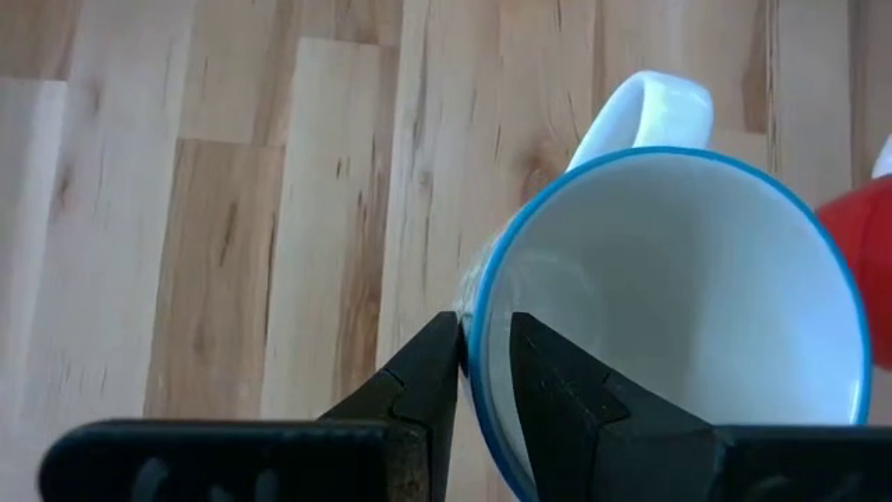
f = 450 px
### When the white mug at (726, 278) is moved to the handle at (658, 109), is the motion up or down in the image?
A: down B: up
B

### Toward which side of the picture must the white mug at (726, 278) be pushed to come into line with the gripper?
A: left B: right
A

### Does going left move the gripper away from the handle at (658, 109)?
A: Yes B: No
A

